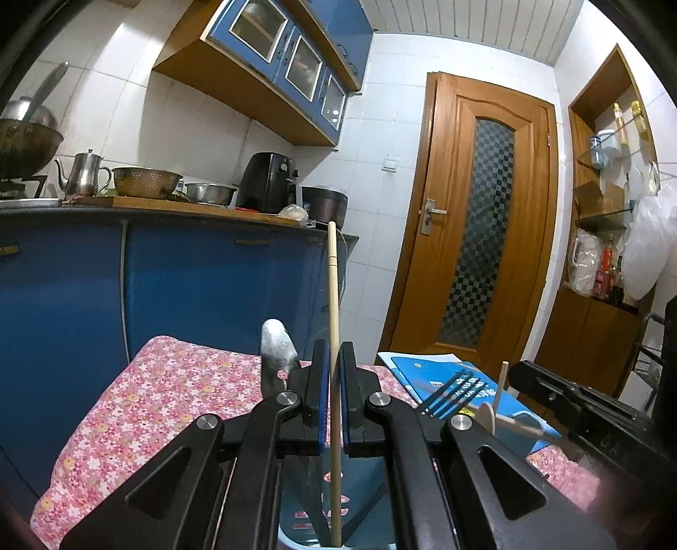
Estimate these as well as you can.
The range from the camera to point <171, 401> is 22 cm.
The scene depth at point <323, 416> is 8 cm.
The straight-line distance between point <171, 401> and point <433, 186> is 133 cm.
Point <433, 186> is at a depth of 119 cm.
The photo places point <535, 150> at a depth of 102 cm.
